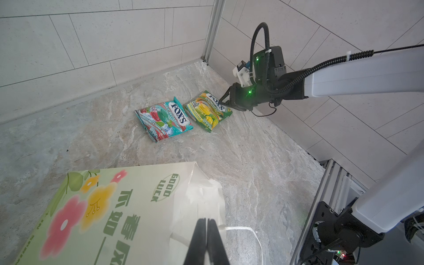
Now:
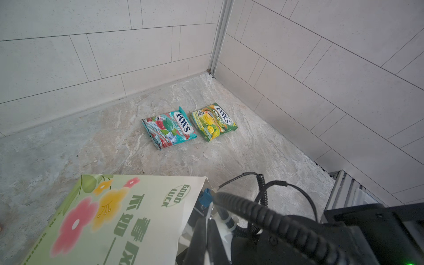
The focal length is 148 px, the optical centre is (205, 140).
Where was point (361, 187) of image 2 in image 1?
[348, 174]
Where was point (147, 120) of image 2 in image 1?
[141, 112]
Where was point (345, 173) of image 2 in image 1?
[334, 161]
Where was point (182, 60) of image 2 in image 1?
[175, 46]
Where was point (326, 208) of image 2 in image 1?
[317, 195]
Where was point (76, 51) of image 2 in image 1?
[58, 34]
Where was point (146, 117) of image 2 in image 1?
[139, 108]
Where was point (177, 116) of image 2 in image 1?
[172, 107]
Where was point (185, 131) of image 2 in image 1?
[181, 122]
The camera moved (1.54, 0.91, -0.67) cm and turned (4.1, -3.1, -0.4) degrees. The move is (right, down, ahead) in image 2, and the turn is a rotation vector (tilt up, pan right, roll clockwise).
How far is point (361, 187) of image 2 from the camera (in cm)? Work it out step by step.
Same point in image 1: (348, 174)
Lens distortion: small
With the camera's turn undone = (348, 174) rotated by (-4.1, 3.1, 0.4) degrees = (367, 189)
Shift in x = 367 - 361 = 6 px, too small to triangulate
Depth ≈ 55.3 cm
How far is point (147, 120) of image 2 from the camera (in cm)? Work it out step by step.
Same point in image 1: (141, 112)
Lens distortion: small
With the camera's turn undone = (141, 112) rotated by (-4.1, 3.1, 0.4) degrees = (151, 123)
Shift in x = 151 - 147 = 4 px, too small to triangulate
Depth ≈ 47.4 cm
